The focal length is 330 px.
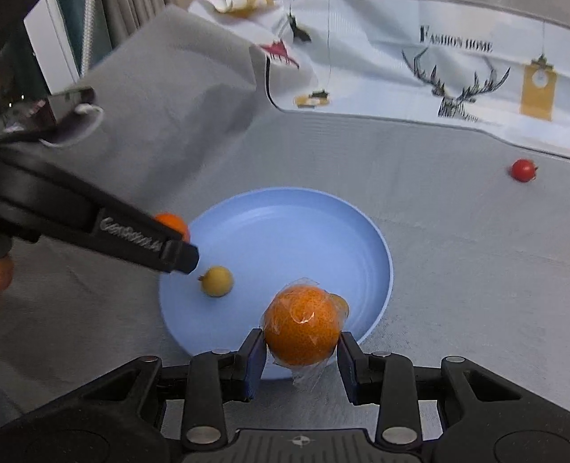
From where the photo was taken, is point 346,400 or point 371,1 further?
point 371,1

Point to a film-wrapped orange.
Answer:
(301,325)

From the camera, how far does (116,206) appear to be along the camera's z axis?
110 millimetres

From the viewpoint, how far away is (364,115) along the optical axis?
1.574 ft

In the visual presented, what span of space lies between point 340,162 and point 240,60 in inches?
7.70

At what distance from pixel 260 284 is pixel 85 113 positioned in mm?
235

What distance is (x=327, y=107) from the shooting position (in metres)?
0.52

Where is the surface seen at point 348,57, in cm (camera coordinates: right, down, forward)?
(10.7, -31.0, 52.6)

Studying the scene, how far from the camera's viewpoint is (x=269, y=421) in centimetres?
20.7

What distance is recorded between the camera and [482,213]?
31.6 centimetres

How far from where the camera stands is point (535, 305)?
231mm

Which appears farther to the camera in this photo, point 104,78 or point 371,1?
point 371,1

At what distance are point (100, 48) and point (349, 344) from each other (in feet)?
2.85

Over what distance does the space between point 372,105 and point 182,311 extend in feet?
1.40

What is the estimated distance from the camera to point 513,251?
10.86 inches

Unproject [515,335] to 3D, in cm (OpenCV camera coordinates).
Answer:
(19.1, 8.3, 21.8)

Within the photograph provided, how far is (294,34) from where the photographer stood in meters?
0.52
